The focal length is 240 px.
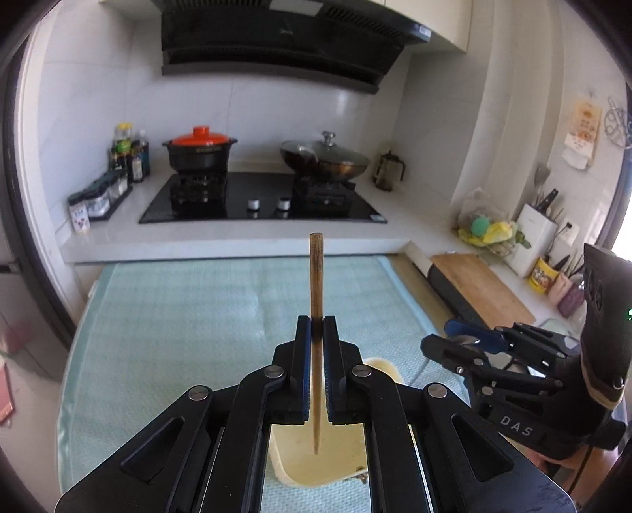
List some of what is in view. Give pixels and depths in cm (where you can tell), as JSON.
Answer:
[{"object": "wooden chopstick", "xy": [316, 284]}, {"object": "stove counter", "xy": [261, 205], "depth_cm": 68.8}, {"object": "open cream plastic holder", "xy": [316, 462], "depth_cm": 24.4}]

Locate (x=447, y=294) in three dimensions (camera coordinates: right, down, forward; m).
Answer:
(0.337, 0.083, 0.546)

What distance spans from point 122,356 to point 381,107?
1.285m

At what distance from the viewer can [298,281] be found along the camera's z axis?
0.547m

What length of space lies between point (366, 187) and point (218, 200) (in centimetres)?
65.5

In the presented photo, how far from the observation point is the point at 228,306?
45.4 centimetres

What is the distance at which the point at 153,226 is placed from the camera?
52.7 centimetres

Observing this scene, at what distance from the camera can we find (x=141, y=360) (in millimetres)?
311

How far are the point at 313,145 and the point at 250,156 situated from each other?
365 millimetres

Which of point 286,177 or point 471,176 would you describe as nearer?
point 471,176

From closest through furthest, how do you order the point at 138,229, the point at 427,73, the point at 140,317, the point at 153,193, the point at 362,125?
the point at 140,317, the point at 138,229, the point at 153,193, the point at 427,73, the point at 362,125

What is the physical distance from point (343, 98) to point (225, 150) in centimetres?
60.1

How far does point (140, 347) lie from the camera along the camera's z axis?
328mm

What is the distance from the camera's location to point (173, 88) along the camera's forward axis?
26.32 inches

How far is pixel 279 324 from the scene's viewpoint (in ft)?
1.465

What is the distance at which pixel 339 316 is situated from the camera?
0.488m

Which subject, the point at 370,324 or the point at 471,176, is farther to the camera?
the point at 471,176

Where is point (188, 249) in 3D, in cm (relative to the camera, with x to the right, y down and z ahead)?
(-29.2, -2.8, 51.5)
